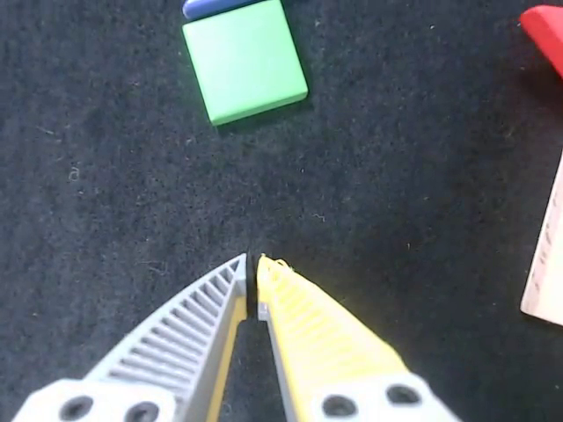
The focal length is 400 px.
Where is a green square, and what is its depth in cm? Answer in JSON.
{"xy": [244, 61], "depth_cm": 15.0}
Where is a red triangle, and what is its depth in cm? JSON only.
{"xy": [544, 36], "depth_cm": 14.6}
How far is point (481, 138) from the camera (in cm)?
15.6
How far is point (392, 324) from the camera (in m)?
0.152
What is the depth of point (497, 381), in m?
0.149
